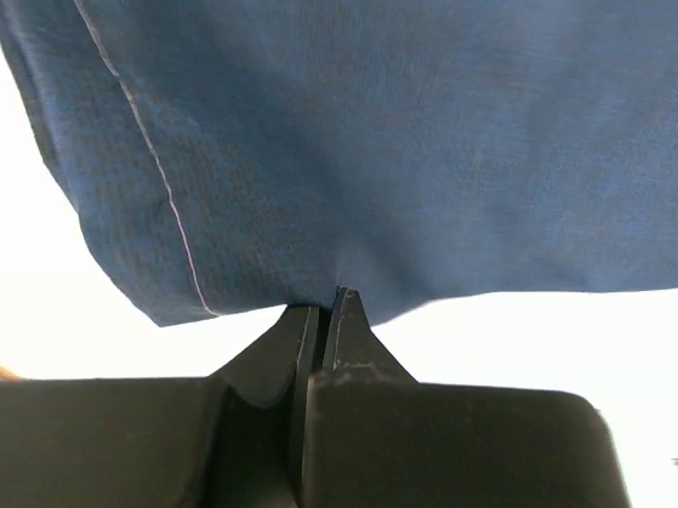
**Question:** Find the distance between point (324,46) and the camera.
Options: 15 cm | 25 cm
**Answer:** 15 cm

**Question:** Between point (368,343) and point (354,89), how far is it?
Options: 33 cm | 9 cm | 17 cm | 5 cm
**Answer:** 9 cm

**Question:** How far do you reckon point (560,79) is from point (542,60)? Roughly is fine.
**Answer:** 1 cm

**Question:** which is nearer, point (560,79) or point (1,229)
Options: point (560,79) | point (1,229)
**Answer:** point (560,79)

**Question:** Please compare point (354,89) and point (368,343) and say which is nearer to the camera.
Options: point (368,343) | point (354,89)
**Answer:** point (368,343)

**Question:** I'd like to know the distance between point (1,229) and point (324,46).
Options: 9 cm | 16 cm
**Answer:** 16 cm

